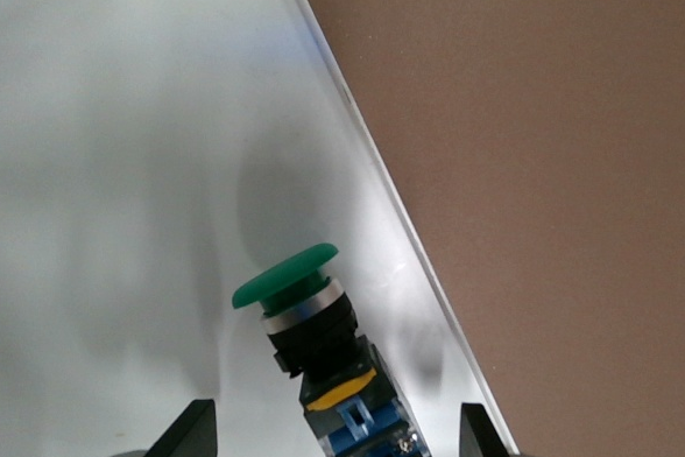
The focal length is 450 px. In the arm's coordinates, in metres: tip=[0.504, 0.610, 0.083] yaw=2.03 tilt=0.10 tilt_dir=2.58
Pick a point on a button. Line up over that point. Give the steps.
Button: pixel (325, 361)
Going straight down, the gripper lands at: (342, 416)
Error right in the image ≈ -0.005 m
Error up in the image ≈ 0.027 m
Image right, in the arm's axes = (cos(yaw), sin(yaw)) = (cos(2.03), sin(2.03)) = (-0.443, 0.896)
Image up, in the arm's axes = (-sin(yaw), cos(yaw)) = (-0.896, -0.443)
Move = error right * image right + error up * image up = -0.005 * (-0.443, 0.896) + 0.027 * (-0.896, -0.443) = (-0.022, -0.016) m
New position = tip + move = (0.504, 0.610) + (-0.022, -0.016) = (0.482, 0.594) m
Length of the move = sqrt((-0.022)^2 + (-0.016)^2) = 0.027 m
Lined up before moving (within 0.02 m)? 0.027 >= 0.02, so no
